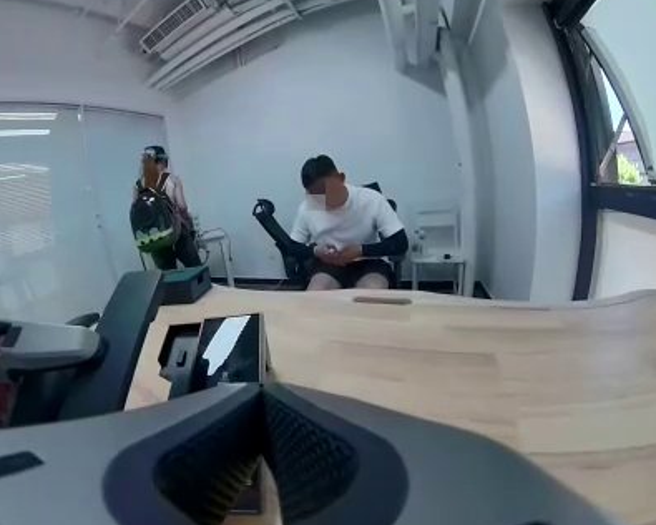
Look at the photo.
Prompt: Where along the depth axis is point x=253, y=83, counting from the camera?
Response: 2280 mm.

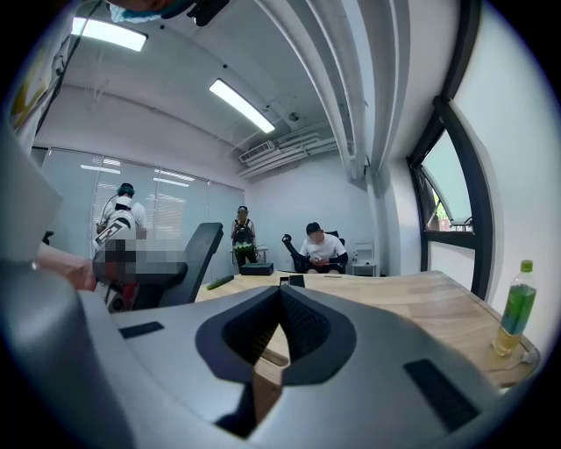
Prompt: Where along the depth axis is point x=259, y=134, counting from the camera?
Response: 2830 mm.

